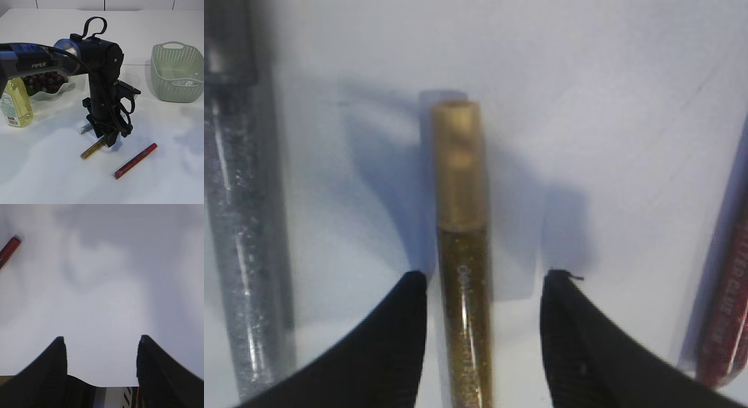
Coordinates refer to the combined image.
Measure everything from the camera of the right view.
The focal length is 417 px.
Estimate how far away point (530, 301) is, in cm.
13.4
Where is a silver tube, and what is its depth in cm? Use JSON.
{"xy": [243, 239], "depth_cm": 10.6}
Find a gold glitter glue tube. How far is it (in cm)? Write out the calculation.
Position in the image: (461, 255)
Edge pixels: (438, 254), (489, 251)
Apparent size = sqrt((489 - 438)^2 + (254 - 251)^2) = 51 px
Actual size: about 1.4 cm
Depth = focal length * actual size / apparent size = 417 * 1.4 / 51 = 11.4 cm
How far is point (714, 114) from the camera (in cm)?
11.6
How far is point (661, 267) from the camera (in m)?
0.134
